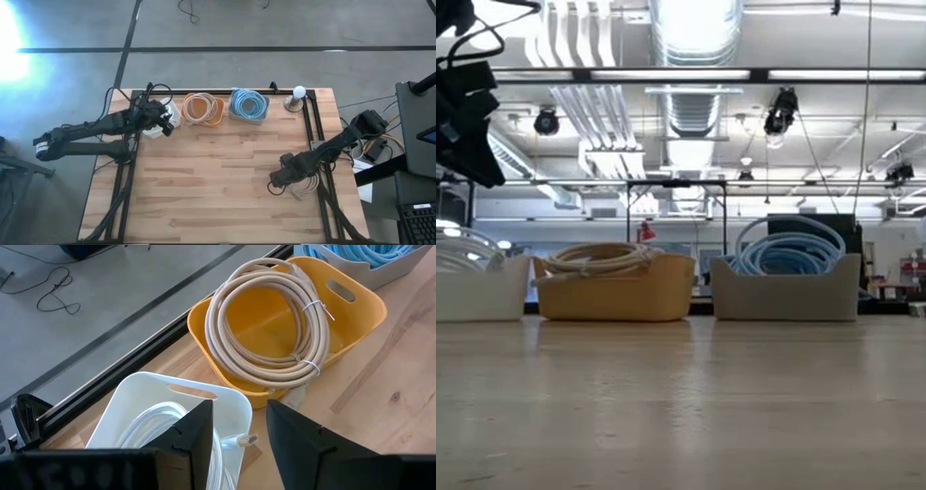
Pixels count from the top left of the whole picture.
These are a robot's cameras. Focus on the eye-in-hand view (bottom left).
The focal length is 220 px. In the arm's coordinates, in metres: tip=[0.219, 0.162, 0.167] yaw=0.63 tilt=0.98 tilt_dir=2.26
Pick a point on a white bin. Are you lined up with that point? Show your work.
White bin: pixel (131, 399)
Going straight down, the gripper lands at: (242, 475)
Gap right in the image ≈ -0.113 m
Gap up in the image ≈ 0.061 m
Image right, in the arm's axes = (cos(yaw), sin(yaw)) = (cos(0.63), sin(0.63)) = (0.808, 0.589)
Image up, in the arm's axes = (-sin(yaw), cos(yaw)) = (-0.589, 0.808)
Move = gap right × image right + gap up × image up = -0.113 × (0.808, 0.589) + 0.061 × (-0.589, 0.808) = (-0.127, -0.017) m
Goal = tip + move = (0.219, 0.162) + (-0.127, -0.017) = (0.092, 0.145) m
Distance to move = √((-0.127)² + (-0.017)²) = 0.128 m
Lined up (within 0.02 m)? 0.128 ≥ 0.02, so no
